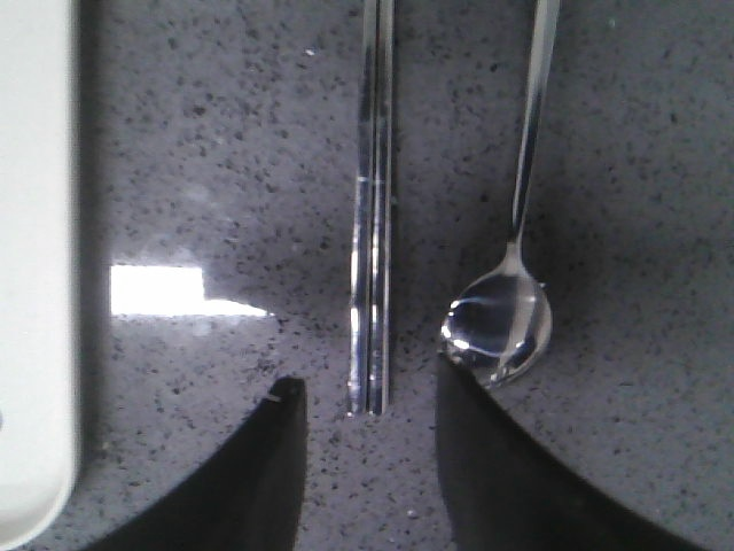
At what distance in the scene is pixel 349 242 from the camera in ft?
0.617

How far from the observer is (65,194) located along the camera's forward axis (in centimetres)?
16.7

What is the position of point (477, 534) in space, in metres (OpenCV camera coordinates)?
(0.017, 0.041, 0.086)

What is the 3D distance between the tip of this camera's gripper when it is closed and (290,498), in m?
0.027

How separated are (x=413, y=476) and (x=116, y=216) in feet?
0.441

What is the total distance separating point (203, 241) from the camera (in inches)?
7.28

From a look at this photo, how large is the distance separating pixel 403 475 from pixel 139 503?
0.303 feet

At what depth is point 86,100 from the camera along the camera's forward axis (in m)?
0.175

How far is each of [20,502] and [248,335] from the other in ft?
0.311

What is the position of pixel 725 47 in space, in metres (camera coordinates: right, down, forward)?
(0.118, -0.070, 0.185)

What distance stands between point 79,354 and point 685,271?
20.6cm

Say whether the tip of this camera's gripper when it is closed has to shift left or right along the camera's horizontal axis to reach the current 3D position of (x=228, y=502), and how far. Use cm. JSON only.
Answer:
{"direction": "left", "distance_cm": 2.0}

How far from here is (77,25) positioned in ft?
0.548

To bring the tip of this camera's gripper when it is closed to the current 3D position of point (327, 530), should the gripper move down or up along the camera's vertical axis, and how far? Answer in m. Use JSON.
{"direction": "down", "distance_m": 0.064}

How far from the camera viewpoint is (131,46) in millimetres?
174

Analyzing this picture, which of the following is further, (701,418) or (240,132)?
(701,418)

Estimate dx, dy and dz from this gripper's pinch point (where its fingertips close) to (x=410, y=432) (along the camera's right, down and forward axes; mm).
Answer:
(13, 28, 83)

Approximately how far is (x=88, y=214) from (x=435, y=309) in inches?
4.61

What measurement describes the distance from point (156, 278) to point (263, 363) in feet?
0.148

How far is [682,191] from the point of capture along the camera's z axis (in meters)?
0.192

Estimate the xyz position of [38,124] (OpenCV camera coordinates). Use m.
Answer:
(-0.099, -0.042, 0.173)

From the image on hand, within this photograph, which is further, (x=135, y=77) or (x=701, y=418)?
(x=701, y=418)

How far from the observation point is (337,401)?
7.73 inches

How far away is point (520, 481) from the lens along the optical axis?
0.245ft
